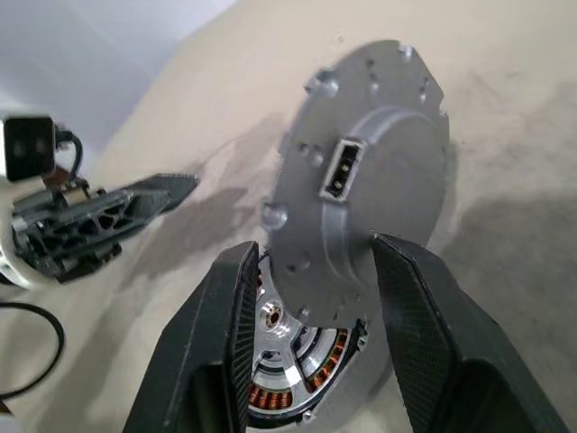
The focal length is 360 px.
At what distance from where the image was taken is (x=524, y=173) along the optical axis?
138 mm

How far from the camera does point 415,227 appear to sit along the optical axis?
11.9cm

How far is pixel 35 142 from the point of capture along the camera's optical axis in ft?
0.734

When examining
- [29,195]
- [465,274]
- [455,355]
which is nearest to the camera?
[455,355]

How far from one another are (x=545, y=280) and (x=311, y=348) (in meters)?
0.087

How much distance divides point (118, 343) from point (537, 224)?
289mm

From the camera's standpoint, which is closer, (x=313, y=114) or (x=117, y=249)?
(x=313, y=114)

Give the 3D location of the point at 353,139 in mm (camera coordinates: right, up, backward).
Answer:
(19, 21, -95)

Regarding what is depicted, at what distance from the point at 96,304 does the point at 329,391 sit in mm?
289

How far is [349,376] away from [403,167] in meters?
0.081

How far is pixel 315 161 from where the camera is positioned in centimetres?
9.2

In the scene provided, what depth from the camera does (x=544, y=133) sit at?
14.2 cm

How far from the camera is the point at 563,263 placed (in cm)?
11.4

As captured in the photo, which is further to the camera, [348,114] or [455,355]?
[348,114]

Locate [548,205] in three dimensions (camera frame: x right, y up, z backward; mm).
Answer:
(95, 4, -126)

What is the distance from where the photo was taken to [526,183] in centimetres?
13.5

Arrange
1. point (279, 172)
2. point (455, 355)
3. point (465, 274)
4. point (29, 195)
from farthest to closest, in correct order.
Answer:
1. point (29, 195)
2. point (465, 274)
3. point (279, 172)
4. point (455, 355)

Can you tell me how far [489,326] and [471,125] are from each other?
130 millimetres

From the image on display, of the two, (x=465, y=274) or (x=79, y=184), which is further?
(x=79, y=184)

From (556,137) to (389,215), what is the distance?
8.6cm

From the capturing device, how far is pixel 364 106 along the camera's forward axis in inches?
3.90

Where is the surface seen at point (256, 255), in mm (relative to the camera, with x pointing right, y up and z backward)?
(-6, -9, -87)

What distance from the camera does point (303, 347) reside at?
0.147 metres
